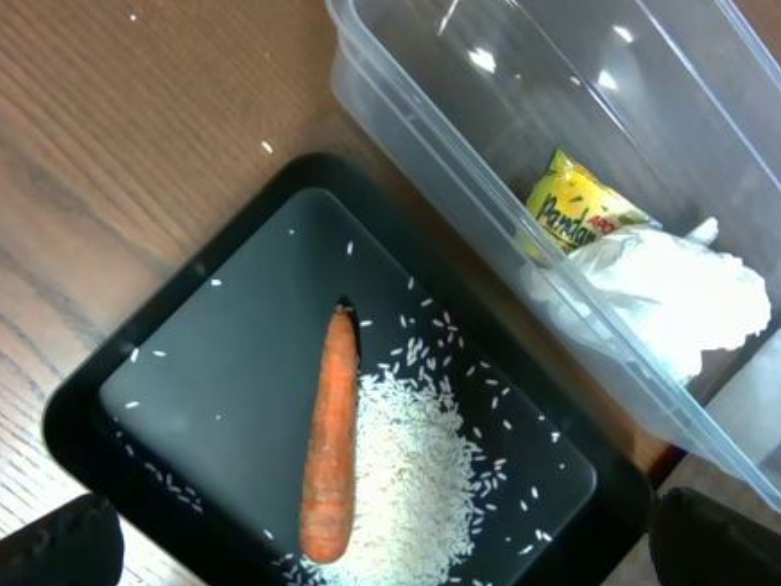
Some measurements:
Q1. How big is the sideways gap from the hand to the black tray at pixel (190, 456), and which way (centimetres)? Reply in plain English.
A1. The lateral move that lines the hand up with the black tray at pixel (190, 456) is 9.7 centimetres left.

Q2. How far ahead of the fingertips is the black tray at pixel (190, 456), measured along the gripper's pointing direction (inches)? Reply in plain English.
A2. The fingertips would draw level with the black tray at pixel (190, 456) after a forward move of 6.5 inches.

